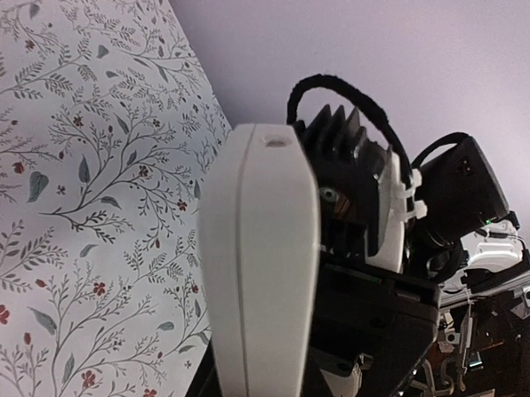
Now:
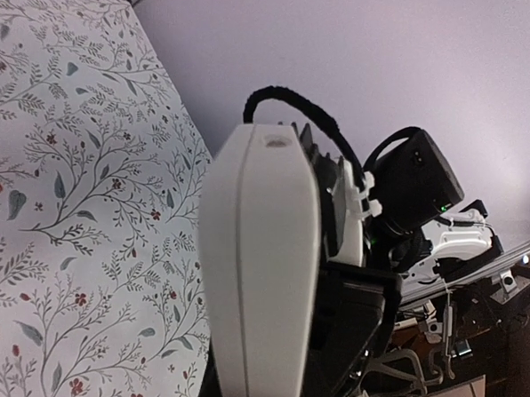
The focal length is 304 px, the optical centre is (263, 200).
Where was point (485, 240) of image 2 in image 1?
[516, 253]
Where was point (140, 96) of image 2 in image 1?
[172, 83]
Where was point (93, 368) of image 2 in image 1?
[108, 360]
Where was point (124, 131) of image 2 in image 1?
[154, 118]
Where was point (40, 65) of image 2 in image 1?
[70, 46]
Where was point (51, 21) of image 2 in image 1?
[82, 3]
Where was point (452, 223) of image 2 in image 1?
[488, 234]
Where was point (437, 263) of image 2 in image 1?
[465, 273]
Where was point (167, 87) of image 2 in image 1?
[199, 76]
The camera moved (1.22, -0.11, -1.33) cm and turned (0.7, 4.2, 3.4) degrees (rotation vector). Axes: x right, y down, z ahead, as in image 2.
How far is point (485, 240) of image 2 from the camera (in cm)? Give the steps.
In image 1: (516, 253)
Lens distortion: too large to triangulate
Depth ≈ 32.5 cm
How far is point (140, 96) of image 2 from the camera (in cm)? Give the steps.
In image 1: (172, 83)
Lens distortion: too large to triangulate
Depth ≈ 48.2 cm
